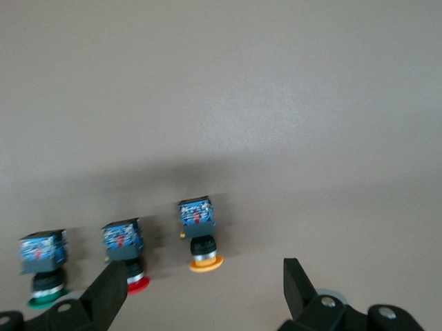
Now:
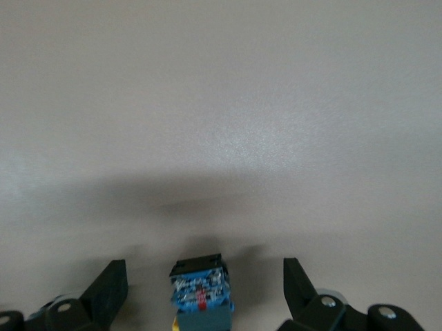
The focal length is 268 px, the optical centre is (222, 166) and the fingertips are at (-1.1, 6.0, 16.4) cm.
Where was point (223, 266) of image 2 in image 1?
[208, 200]
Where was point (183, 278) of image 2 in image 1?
[186, 206]
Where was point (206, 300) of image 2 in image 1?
[199, 217]
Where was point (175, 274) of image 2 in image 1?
[181, 204]
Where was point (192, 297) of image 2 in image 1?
[191, 216]
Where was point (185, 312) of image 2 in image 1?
[187, 225]
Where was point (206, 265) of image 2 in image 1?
[198, 199]
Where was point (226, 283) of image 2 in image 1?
[210, 209]
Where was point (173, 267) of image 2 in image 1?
[180, 202]
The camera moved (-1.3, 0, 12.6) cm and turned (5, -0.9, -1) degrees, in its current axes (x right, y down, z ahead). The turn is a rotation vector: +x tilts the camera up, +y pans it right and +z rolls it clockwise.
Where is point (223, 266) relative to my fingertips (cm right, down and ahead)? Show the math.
Same point in image 1: (208, 200)
Lens distortion: small
Corrected for the turn = (208, 200) rotated by (-5, 0.9, 1) degrees = (211, 224)
Parallax in y = 224 - 266 = -42 px
Pixels from centre = 224 - 166 = 58 px
Depth = (focal length × move down - pixels from centre × move ahead) / parallax = (268 × 0 - 58 × 12.6) / (-42) = (0 - 730.8) / (-42) = -730.8 / (-42) = 17.4 cm
Right of the camera = (x - centre x) × depth / focal length = (223 - 222) × 17.4 / 268 = 0.1 cm
Down from the camera = (y - centre y) × depth / focal length = (266 - 166) × 17.4 / 268 = 6.5 cm
From the fingertips = (right, down, depth) - fingertips = (0.1, 6.5, 17.4) - (-1.1, 6.0, 16.4) = (1.2, 0.5, 1.0) cm
Between the fingers? maybe
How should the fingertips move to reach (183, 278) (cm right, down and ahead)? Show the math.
Same point in image 1: (186, 206)
Lens distortion: small
Corrected for the turn = (186, 206) rotated by (-5, 0.9, 1) degrees = (189, 230)
Parallax in y = 230 - 278 = -48 px
Pixels from centre = 230 - 166 = 64 px
Depth = (focal length × move down - pixels from centre × move ahead) / parallax = (268 × 0 - 64 × 12.6) / (-48) = (0 - 806.4) / (-48) = -806.4 / (-48) = 16.8 cm
Right of the camera = (x - centre x) × depth / focal length = (183 - 222) × 16.8 / 268 = -2.4 cm
Down from the camera = (y - centre y) × depth / focal length = (278 - 166) × 16.8 / 268 = 7.0 cm
From the fingertips = (right, down, depth) - fingertips = (-2.4, 7.0, 16.8) - (-1.1, 6.0, 16.4) = (-1.3, 1.0, 0.4) cm
Between the fingers? maybe
